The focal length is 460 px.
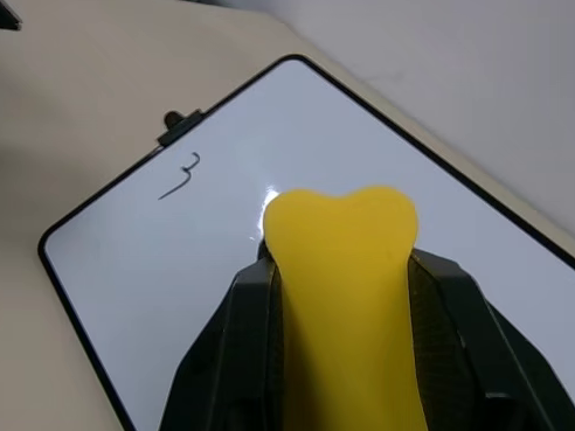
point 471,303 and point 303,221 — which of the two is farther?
point 303,221

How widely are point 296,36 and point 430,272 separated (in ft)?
2.725

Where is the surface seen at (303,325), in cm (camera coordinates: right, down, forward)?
(0.3, 2.2, 9.2)

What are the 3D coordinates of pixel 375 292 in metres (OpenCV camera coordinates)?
(0.018, 0.016, 0.093)

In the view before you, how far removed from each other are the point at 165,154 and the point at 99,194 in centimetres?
4.3

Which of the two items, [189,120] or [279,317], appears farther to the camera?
[189,120]

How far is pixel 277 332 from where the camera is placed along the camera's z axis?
0.078 m

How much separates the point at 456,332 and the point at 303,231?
0.042m

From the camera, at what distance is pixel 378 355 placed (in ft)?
0.291

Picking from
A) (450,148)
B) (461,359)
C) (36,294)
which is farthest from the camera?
(450,148)

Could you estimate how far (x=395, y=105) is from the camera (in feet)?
2.388

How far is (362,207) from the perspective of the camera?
0.103 m

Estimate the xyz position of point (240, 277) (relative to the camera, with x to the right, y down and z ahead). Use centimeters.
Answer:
(-0.9, 1.1, 8.4)

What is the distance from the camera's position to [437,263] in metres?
0.088

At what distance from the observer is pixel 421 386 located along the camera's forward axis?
0.082 m

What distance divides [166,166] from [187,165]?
13mm

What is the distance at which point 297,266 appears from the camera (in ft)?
0.318

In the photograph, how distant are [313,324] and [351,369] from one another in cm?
1.1

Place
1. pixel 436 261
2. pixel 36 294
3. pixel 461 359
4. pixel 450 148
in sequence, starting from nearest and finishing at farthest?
1. pixel 461 359
2. pixel 436 261
3. pixel 36 294
4. pixel 450 148

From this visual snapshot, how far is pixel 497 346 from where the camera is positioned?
6.4cm

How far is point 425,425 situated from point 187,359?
1.79 inches

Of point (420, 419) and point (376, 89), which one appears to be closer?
point (420, 419)

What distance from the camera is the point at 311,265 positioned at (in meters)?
0.097
